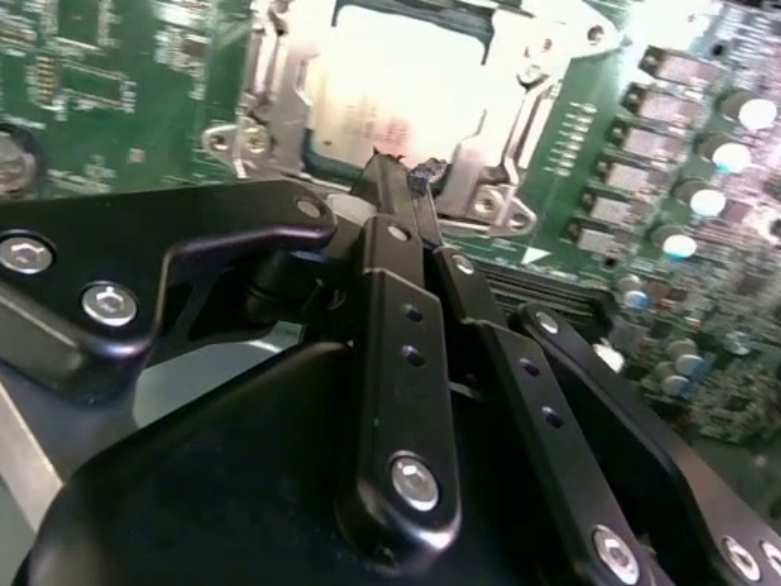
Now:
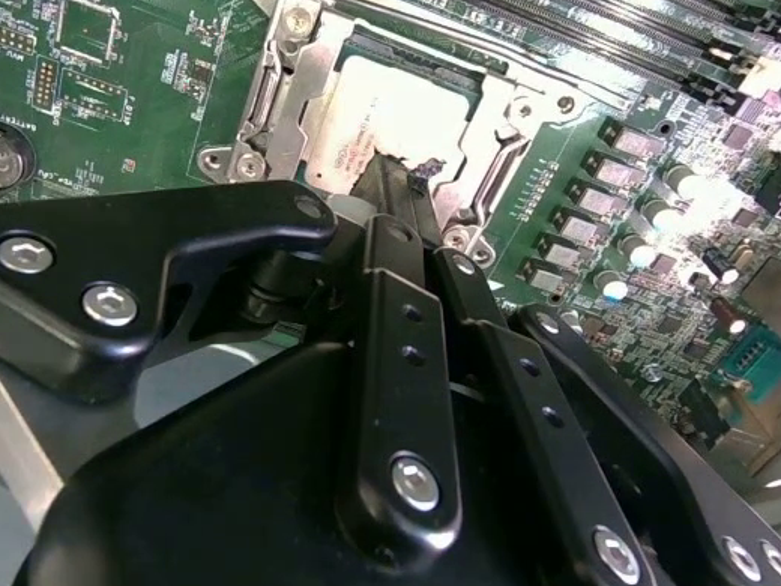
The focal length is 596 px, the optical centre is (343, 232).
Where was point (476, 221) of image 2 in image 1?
[508, 180]
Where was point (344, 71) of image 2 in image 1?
[341, 24]
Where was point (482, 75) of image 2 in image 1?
[493, 11]
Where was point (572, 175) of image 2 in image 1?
[613, 116]
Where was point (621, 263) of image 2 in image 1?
[683, 215]
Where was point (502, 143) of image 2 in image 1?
[526, 87]
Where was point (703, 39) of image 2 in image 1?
out of view
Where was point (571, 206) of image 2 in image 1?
[615, 153]
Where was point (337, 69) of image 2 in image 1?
[334, 24]
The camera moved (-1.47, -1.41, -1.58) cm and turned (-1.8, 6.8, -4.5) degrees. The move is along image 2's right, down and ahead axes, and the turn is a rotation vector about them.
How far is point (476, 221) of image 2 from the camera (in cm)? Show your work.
Match in image 1: (508, 180)
Lens distortion: small
Corrected for the turn = (508, 180) rotated by (1.8, -6.8, 4.5) degrees = (439, 173)
Disparity in y = 173 - 221 = -48 px
Pixels from centre = 173 - 232 = -59 px
Depth = (focal length · move down - pixels from centre · move ahead) / disparity = (596 · (-1.41) - (-59) · (-1.58)) / (-48) = (-840.36 - 93.22) / (-48) = -933.58 / (-48) = 19.4 cm
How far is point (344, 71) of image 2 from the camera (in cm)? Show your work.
Match in image 1: (341, 24)
Lens distortion: small
Corrected for the turn = (341, 24) rotated by (1.8, -6.8, 4.5) degrees = (287, -1)
Disparity in y = -1 - 71 = -72 px
Pixels from centre = -1 - 232 = -233 px
Depth = (focal length · move down - pixels from centre · move ahead) / disparity = (596 · (-1.41) - (-233) · (-1.58)) / (-72) = (-840.36 - 368.14) / (-72) = -1208.5 / (-72) = 16.8 cm
